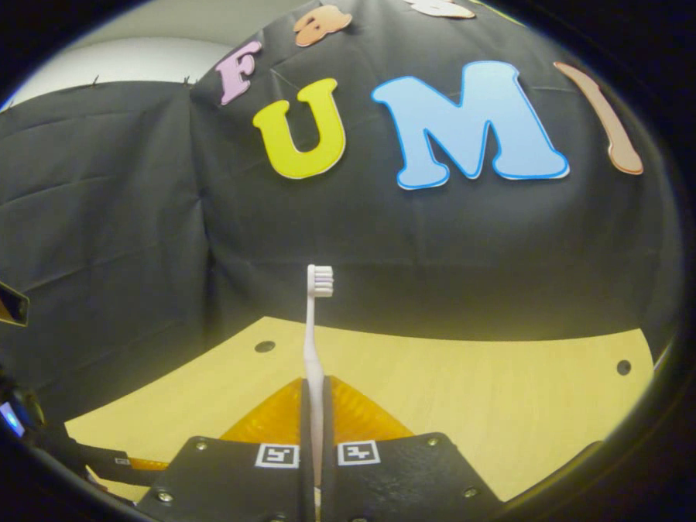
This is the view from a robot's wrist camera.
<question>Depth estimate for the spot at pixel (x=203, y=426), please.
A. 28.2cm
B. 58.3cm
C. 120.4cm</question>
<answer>A.</answer>
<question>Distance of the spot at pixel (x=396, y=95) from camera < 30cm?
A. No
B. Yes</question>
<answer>A.</answer>
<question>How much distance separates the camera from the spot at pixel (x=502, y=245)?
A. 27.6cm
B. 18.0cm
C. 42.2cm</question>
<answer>C.</answer>
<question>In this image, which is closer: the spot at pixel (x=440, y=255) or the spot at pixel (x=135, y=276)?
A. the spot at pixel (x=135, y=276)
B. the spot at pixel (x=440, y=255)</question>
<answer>B.</answer>
